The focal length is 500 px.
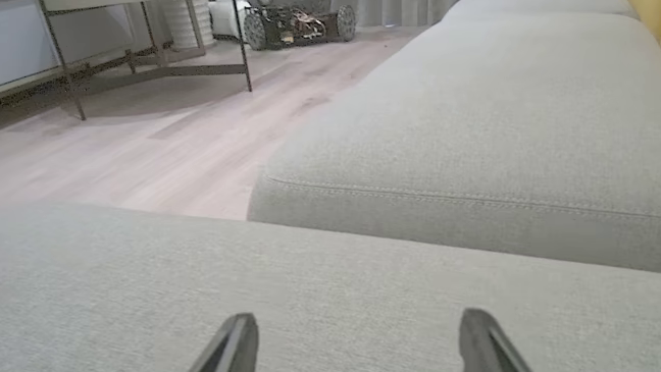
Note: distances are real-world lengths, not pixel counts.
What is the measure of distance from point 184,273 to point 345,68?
242.0 centimetres

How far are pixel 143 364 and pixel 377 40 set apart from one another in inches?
128.30

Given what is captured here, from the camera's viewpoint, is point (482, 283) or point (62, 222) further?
point (62, 222)

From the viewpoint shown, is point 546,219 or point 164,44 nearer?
point 546,219

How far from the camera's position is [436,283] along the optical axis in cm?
31.4

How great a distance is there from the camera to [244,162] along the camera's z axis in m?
1.629

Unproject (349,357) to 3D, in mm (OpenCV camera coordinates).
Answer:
(10, 89, 251)

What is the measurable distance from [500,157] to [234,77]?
7.585ft

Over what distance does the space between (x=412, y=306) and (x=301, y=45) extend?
10.504 ft

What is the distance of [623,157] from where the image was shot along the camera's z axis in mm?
525

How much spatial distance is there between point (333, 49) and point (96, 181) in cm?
189.7

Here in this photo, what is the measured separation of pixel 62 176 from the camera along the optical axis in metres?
1.667

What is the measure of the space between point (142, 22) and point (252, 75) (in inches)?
28.78

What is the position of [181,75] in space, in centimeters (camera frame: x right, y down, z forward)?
(-78.3, -56.3, 283.6)

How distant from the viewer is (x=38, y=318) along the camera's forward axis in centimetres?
31.8

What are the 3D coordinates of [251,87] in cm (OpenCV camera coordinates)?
(-35.8, -43.9, 244.6)

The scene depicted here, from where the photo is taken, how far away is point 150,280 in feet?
1.136

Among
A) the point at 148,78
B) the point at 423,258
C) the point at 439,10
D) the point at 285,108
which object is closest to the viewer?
the point at 423,258

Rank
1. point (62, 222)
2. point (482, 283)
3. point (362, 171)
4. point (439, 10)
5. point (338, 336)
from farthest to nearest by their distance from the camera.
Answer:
point (439, 10)
point (362, 171)
point (62, 222)
point (482, 283)
point (338, 336)

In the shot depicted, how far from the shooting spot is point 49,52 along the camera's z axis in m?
2.473

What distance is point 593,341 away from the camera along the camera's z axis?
24.7 centimetres

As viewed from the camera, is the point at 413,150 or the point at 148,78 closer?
the point at 413,150

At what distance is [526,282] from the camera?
0.309m
